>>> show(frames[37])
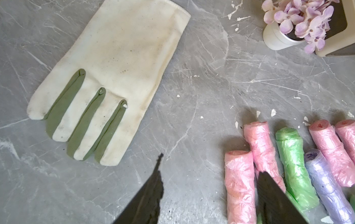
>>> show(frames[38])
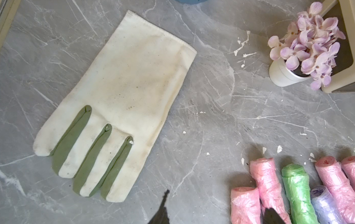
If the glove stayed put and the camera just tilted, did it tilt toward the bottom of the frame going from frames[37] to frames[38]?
no
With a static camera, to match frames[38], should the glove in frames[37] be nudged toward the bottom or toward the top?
toward the bottom
